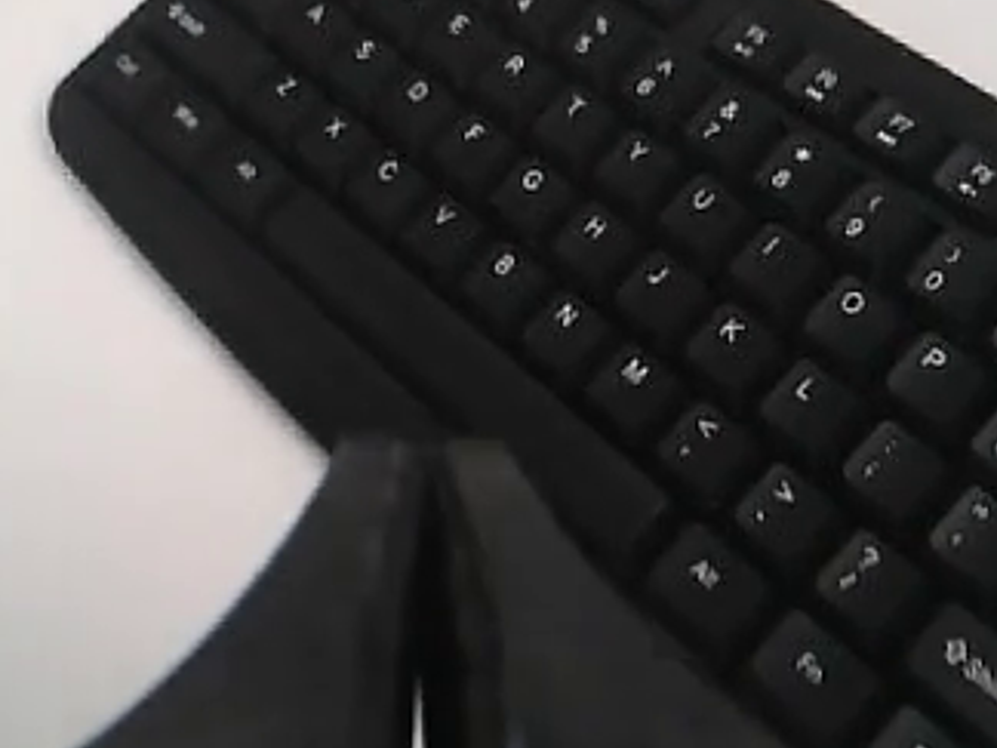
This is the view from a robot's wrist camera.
(1) does the tool need to go right to center on the keyboard seen at (976,457)
Solution: Yes.
(2) What's the camera depth reading for the keyboard seen at (976,457), in cm?
Solution: 28.2 cm.
